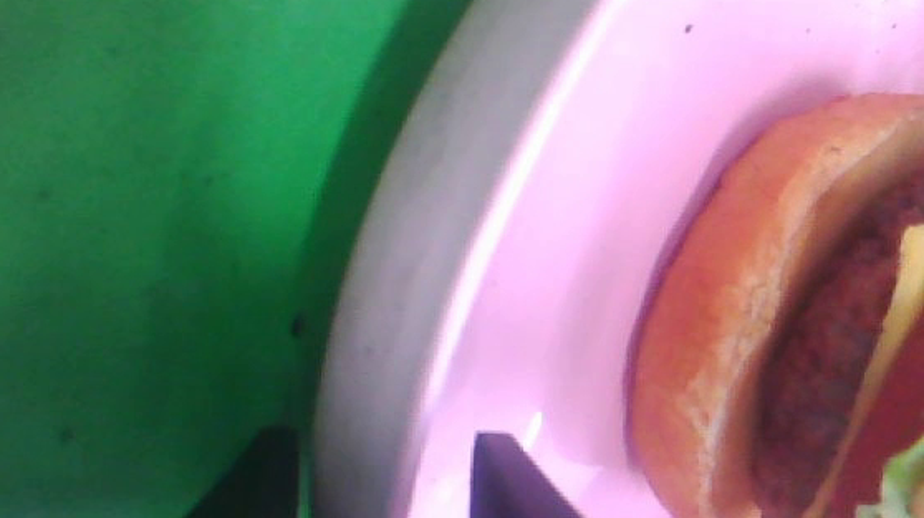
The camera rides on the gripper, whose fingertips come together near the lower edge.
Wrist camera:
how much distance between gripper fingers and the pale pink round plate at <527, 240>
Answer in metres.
0.043 metres
